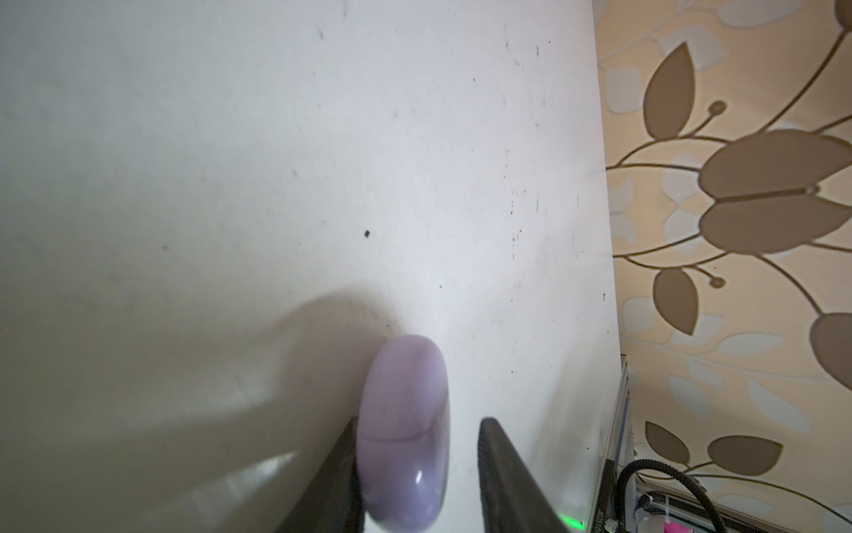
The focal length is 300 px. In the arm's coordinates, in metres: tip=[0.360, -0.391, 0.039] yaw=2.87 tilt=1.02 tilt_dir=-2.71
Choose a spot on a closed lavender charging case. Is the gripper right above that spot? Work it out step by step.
Closed lavender charging case: pixel (401, 430)
Spot straight below the gripper: (388, 420)
Gap right in the image ≈ -0.021 m (as if seen from straight overhead; perspective puts the point's pixel right of the landing spot)
Gap up in the image ≈ 0.009 m (as if seen from straight overhead; perspective puts the point's pixel below the landing spot)
Image right, in the arm's axes = (cos(yaw), sin(yaw)) = (cos(2.87), sin(2.87)) = (-0.963, 0.268)
Image up, in the arm's axes = (-sin(yaw), cos(yaw)) = (-0.268, -0.963)
Move = gap right × image right + gap up × image up = -0.021 × (-0.963, 0.268) + 0.009 × (-0.268, -0.963) = (0.018, -0.014) m
Goal = tip + move = (0.360, -0.391) + (0.018, -0.014) = (0.378, -0.405) m
Length of the move = √(0.018² + (-0.014)²) = 0.023 m
Lined up (within 0.02 m)? 0.023 ≥ 0.02, so no
